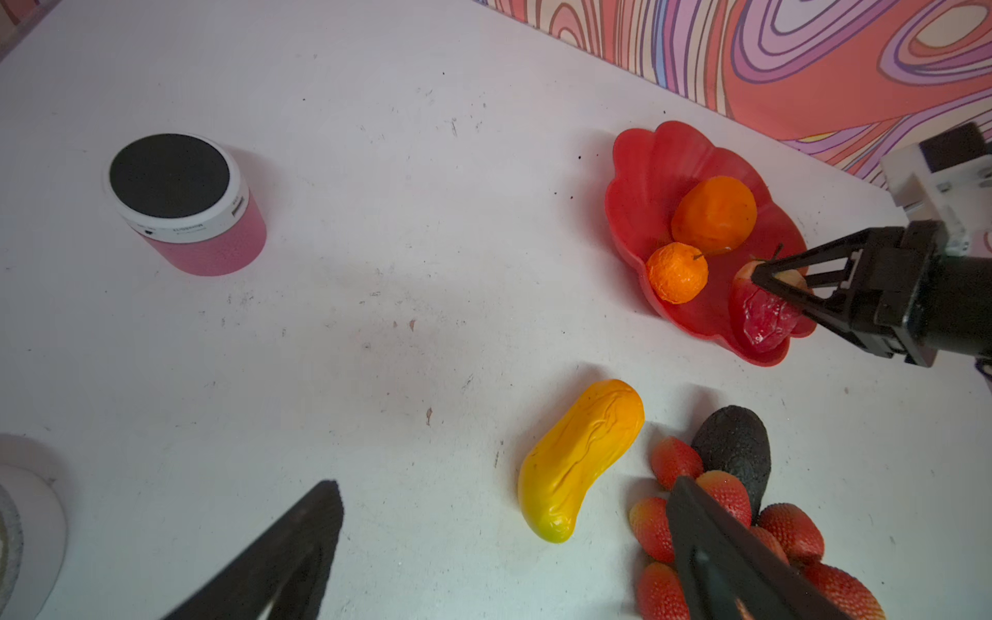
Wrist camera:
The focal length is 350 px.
Input: After rotating the image 180 degrees, would the smaller orange at (677, 263) be shown higher than the dark oval fruit at (731, 446)?
Output: No.
Input: Would a small leftward step of the gripper, as seen by the wrist camera, shrink its side-to-side gap to the smaller orange at (677, 263)?
Output: No.
